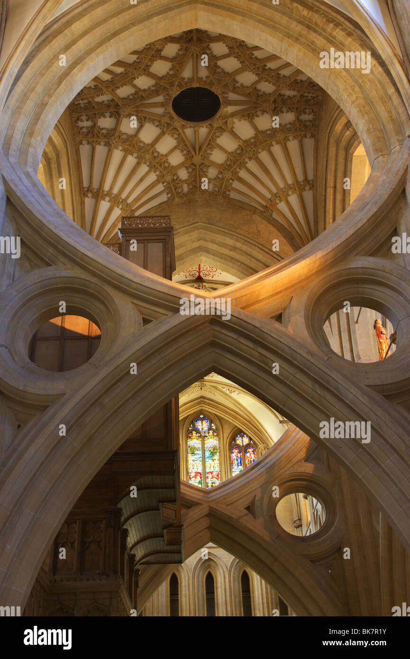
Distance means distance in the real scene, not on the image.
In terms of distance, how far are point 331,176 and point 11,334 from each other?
9378 mm

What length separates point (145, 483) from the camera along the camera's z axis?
30.7ft

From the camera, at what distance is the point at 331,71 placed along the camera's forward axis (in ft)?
32.2

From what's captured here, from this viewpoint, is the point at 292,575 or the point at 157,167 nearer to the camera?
the point at 292,575

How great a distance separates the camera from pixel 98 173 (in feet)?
51.8

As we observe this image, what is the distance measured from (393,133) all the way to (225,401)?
44.6ft

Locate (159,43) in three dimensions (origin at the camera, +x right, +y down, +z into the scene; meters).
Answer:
(-0.94, -5.83, 14.09)

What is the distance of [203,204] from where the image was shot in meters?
17.1

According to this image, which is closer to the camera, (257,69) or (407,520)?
(407,520)

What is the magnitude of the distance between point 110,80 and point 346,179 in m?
5.42

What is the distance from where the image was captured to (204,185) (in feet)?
55.2

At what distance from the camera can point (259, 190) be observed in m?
16.5

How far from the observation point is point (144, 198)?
54.4 ft

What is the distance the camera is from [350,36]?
31.7 feet

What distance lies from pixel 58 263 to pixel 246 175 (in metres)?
9.07

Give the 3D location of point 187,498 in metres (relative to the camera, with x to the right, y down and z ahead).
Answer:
(-0.30, 2.96, 12.11)

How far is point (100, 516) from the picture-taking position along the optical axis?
387 inches

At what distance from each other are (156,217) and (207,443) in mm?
12313

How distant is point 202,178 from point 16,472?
37.9 ft

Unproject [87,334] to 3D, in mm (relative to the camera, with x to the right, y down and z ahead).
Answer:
(-1512, 64, 8875)
